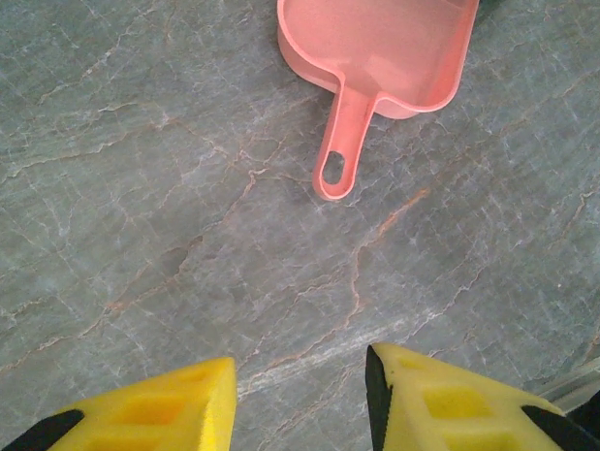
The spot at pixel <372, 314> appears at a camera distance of 28.6 cm.
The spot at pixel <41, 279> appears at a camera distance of 23.0 cm.
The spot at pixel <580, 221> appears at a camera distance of 33.5 cm.
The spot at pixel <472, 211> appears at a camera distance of 30.7 cm.
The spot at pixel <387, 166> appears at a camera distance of 28.8 cm.
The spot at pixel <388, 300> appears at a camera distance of 28.9 cm.
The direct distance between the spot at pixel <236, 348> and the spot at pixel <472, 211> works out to 21.1 cm.
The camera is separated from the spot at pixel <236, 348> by 26.1 cm.
